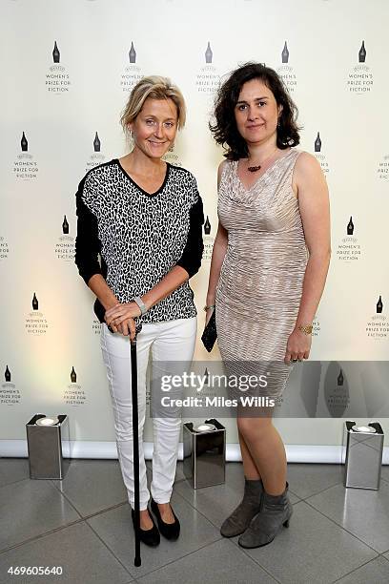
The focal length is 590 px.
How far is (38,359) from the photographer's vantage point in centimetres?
264

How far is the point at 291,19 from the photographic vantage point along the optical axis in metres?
2.26

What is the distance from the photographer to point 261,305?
1.84 m

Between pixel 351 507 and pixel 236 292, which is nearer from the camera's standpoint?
pixel 236 292

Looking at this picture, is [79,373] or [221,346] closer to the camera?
[221,346]

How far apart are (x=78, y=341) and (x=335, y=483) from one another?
126 cm

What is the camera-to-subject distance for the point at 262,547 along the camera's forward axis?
2.06 meters

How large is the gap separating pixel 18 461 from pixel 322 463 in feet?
4.54

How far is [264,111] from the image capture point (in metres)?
1.76

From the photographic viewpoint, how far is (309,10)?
2.25 metres

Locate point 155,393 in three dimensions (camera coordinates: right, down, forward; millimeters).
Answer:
(-135, 354, 2055)

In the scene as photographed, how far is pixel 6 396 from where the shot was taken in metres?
2.69

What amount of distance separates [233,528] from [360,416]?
2.84ft

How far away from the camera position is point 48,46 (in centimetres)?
230

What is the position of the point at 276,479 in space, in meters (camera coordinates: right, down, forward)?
(0.28, 0.65, 2.03)

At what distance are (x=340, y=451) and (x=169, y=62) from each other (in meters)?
1.82

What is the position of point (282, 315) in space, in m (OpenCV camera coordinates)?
(0.28, 0.07, 1.84)

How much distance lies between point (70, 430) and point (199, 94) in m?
1.59

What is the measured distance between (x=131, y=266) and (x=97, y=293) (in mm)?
140

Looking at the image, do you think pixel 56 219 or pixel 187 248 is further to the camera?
pixel 56 219

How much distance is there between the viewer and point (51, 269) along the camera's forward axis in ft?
8.29
